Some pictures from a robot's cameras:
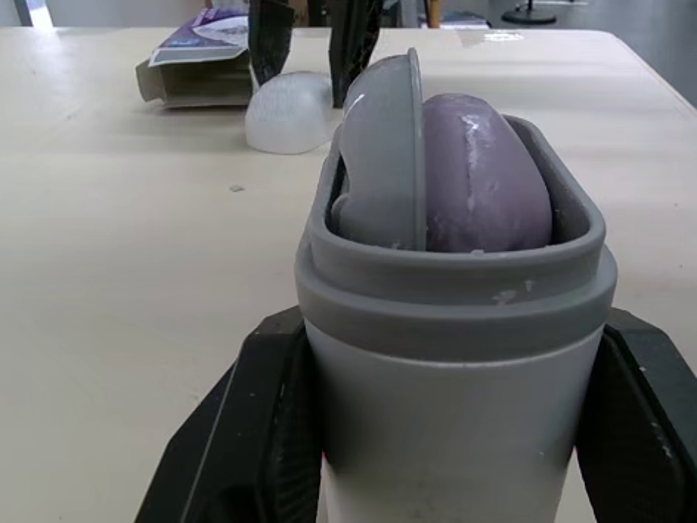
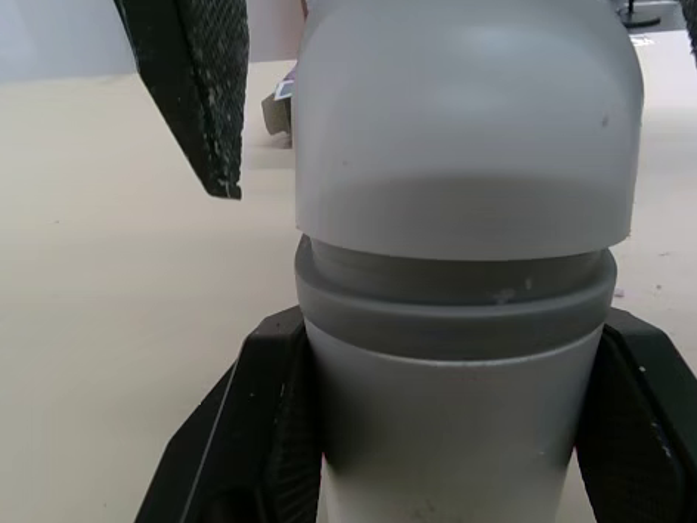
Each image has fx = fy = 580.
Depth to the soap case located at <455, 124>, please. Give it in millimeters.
58 millimetres
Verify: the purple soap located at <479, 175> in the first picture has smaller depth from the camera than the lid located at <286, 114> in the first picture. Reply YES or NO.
YES
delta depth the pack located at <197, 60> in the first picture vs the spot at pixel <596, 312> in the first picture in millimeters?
280 millimetres
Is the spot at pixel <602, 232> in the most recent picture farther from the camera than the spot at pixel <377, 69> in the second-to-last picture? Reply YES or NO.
NO
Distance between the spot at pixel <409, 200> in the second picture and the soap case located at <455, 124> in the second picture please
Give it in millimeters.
9 millimetres
